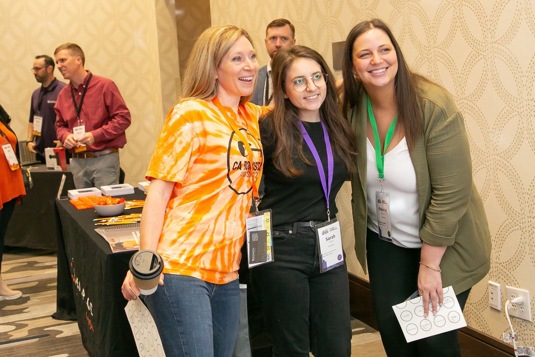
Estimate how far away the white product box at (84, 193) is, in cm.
327.5
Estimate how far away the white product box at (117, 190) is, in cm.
327.3
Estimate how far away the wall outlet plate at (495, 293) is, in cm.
240.6
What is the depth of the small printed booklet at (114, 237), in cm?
229.7
